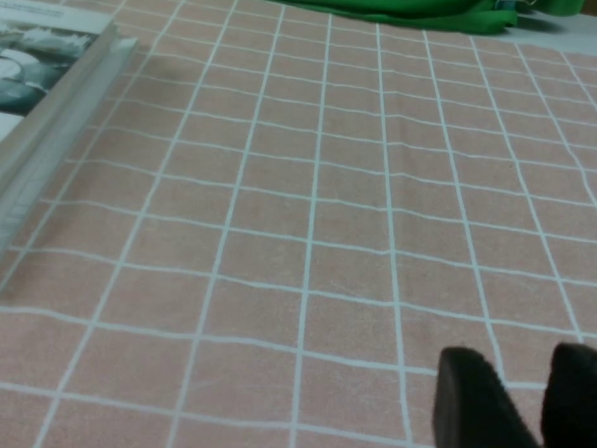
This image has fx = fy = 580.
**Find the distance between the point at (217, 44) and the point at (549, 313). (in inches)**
I get 15.3in.

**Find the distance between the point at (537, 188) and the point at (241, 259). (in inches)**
I get 9.6in.

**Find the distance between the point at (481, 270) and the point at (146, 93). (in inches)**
I get 11.6in.

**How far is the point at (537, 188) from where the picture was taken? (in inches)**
About 17.4in from the camera.

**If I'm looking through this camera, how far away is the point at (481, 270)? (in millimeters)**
About 361mm from the camera.

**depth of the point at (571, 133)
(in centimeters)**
About 51.5cm.

